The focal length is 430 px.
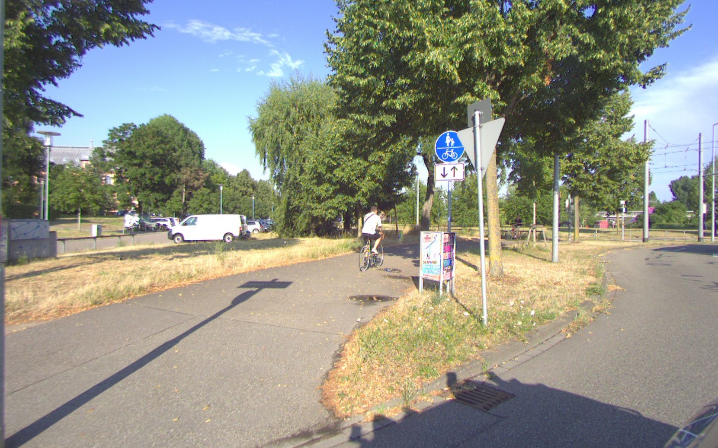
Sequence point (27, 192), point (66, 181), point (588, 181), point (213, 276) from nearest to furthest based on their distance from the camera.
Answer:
point (213, 276) → point (588, 181) → point (66, 181) → point (27, 192)

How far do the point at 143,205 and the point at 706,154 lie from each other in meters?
69.5

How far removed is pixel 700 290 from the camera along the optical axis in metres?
9.46

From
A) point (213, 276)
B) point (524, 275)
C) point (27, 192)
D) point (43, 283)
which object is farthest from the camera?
point (27, 192)

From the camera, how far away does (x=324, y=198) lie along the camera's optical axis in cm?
2818

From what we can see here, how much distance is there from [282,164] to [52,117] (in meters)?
18.7

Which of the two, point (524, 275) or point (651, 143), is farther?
point (651, 143)

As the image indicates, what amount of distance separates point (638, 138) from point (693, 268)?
1773cm

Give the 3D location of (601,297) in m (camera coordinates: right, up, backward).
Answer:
(4.48, -1.32, -8.09)

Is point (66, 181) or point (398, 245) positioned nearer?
point (398, 245)

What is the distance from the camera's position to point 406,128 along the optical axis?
1082 cm

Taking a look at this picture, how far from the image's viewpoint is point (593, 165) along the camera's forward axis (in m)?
29.1

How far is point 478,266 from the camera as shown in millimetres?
12892

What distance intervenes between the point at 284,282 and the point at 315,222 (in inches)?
810

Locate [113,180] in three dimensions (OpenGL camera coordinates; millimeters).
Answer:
(-38738, 6665, -66795)

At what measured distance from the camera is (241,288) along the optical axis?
8.51 meters

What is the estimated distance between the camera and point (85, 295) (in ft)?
22.7

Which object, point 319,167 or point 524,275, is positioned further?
point 319,167

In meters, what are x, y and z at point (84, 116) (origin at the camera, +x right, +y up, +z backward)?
(-6.48, 2.43, -9.93)

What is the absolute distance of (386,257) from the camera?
15.2m

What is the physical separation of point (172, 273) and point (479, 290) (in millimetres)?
6641

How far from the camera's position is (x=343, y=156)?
22571mm

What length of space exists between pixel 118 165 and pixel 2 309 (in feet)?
222
